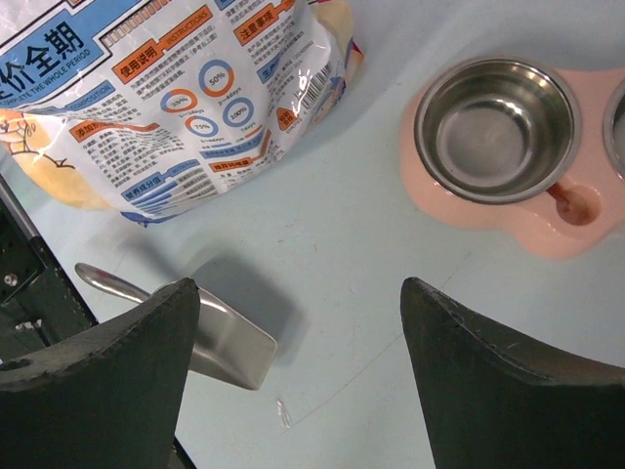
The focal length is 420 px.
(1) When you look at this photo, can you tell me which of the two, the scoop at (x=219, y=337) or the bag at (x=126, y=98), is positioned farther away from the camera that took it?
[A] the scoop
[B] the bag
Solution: [A] the scoop
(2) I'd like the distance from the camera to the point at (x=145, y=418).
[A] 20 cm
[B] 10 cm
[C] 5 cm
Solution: [B] 10 cm
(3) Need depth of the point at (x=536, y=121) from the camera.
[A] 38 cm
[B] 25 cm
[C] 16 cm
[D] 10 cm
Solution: [A] 38 cm
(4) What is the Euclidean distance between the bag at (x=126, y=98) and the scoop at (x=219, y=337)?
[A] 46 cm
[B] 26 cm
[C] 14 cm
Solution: [B] 26 cm
